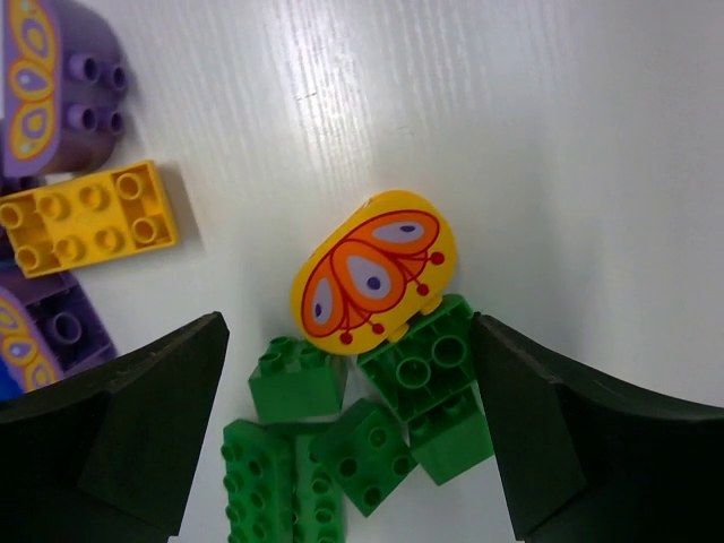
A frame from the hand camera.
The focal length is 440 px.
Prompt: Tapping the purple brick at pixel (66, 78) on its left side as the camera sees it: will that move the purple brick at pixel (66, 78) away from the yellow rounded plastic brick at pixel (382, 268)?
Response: no

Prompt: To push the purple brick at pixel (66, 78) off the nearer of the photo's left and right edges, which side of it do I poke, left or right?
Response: right

